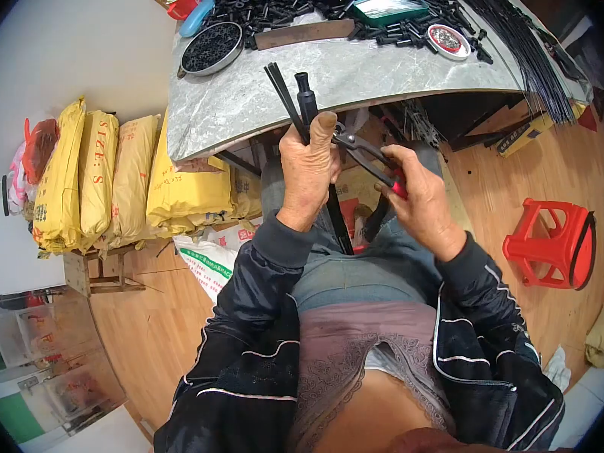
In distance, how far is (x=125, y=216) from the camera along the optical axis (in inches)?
31.48

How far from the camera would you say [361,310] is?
0.878ft

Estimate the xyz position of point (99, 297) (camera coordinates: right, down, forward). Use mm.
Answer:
(-2125, 756, 1657)

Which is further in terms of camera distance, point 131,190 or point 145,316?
point 145,316

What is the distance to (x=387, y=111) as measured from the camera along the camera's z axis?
1.029 metres

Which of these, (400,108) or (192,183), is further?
(400,108)

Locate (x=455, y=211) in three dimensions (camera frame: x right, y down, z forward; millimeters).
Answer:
(783, -72, 993)

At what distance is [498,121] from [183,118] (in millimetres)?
1434

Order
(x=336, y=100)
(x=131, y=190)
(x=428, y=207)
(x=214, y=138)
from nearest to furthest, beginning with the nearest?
(x=428, y=207) → (x=336, y=100) → (x=214, y=138) → (x=131, y=190)

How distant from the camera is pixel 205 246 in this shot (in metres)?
1.151

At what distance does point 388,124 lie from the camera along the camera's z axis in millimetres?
1036

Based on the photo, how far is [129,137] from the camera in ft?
2.795

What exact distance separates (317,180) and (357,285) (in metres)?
0.186

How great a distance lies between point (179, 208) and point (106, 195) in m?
0.347

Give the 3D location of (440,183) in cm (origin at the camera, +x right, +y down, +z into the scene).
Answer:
(16.7, -5.1, 24.2)

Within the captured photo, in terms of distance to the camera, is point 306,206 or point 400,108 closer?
point 306,206

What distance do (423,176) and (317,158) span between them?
0.394 ft

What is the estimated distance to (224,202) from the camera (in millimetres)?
833

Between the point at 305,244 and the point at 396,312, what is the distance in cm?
13.9

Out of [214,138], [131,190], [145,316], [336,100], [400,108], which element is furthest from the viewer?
[145,316]

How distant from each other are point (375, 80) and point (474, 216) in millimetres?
1078

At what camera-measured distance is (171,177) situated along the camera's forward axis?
2.776ft

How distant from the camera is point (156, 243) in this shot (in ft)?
4.366
